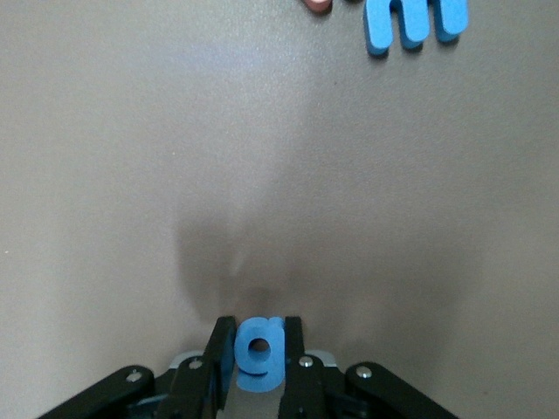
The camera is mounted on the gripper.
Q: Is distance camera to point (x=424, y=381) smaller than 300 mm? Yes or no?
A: Yes
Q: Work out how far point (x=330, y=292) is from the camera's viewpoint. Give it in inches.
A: 6.1
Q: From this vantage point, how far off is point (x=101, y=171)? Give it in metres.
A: 0.151
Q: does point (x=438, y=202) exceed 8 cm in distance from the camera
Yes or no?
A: Yes
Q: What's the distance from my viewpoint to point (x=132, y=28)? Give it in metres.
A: 0.140
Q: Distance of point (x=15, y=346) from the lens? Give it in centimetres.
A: 16.8
